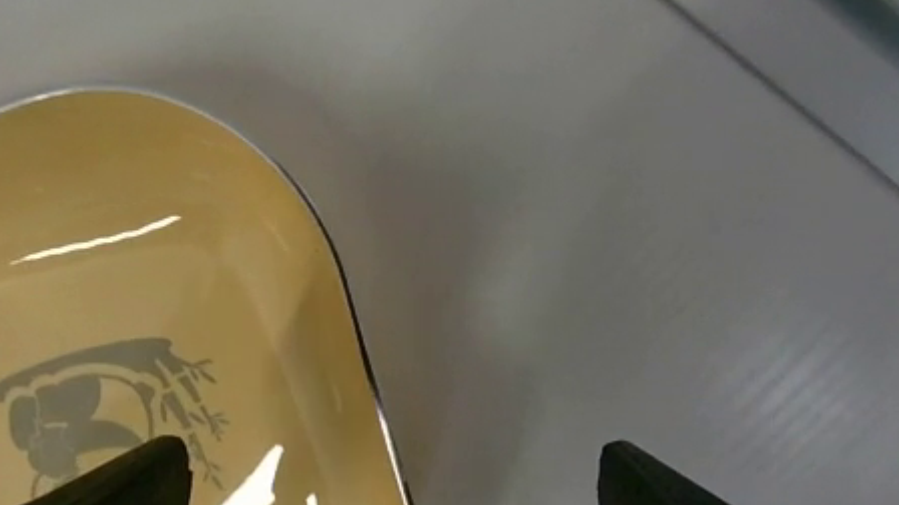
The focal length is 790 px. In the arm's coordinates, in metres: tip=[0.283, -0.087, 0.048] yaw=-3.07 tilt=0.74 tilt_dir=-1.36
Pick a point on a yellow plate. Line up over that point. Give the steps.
Yellow plate: at (71, 277)
Where the gripper would land: (416, 417)
Offset right in the image ≈ -0.081 m
Offset up in the image ≈ 0.033 m
Image right, in the arm's axes = (cos(yaw), sin(yaw)) = (cos(-3.07), sin(-3.07)) = (-0.997, -0.072)
Image up, in the arm's axes = (-sin(yaw), cos(yaw)) = (0.072, -0.997)
Move = offset right × image right + offset up × image up = -0.081 × (-0.997, -0.072) + 0.033 × (0.072, -0.997) = (0.083, -0.027) m
Goal = tip + move = (0.283, -0.087) + (0.083, -0.027) = (0.366, -0.114) m
Length of the move = √(0.083² + (-0.027)²) = 0.087 m
Lined up before the move (within 0.02 m)? 0.087 ≥ 0.02, so no
